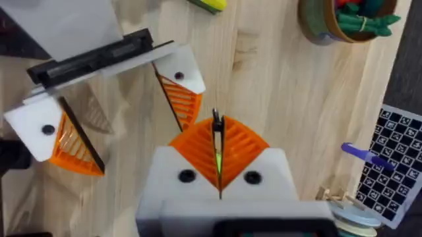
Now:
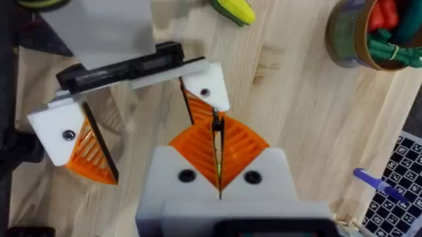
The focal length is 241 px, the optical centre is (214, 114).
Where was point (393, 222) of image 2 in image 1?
[389, 195]
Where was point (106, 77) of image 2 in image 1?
[78, 68]
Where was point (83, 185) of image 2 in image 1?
[75, 188]
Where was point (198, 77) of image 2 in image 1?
[170, 60]
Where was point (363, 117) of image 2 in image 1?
[344, 92]
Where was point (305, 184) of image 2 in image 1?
[296, 163]
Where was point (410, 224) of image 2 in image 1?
[405, 195]
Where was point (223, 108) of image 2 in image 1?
[199, 90]
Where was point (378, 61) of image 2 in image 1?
[349, 34]
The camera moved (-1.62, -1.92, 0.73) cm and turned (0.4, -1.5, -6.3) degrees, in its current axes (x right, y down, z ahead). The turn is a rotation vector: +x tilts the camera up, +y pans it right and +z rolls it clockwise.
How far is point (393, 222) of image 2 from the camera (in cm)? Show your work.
In image 1: (389, 195)
Lens distortion: small
With the camera's turn undone = (389, 195) rotated by (-0.4, 1.5, 6.3) degrees = (389, 218)
Parallax in x = 389 - 393 = -4 px, too small to triangulate
Estimated depth ~ 133.3 cm
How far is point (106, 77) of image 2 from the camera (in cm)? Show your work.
In image 1: (78, 68)
Lens distortion: small
With the camera's turn undone = (78, 68) rotated by (-0.4, 1.5, 6.3) degrees = (92, 56)
Parallax in y = 56 - 77 = -21 px
Pixels from centre = 56 - 114 = -58 px
Depth = (focal length * move down - pixels from centre * move ahead) / parallax = (241 * (-1.92) - (-58) * 0.73) / (-21) = (-462.72 - (-42.34)) / (-21) = -420.38 / (-21) = 20.0 cm
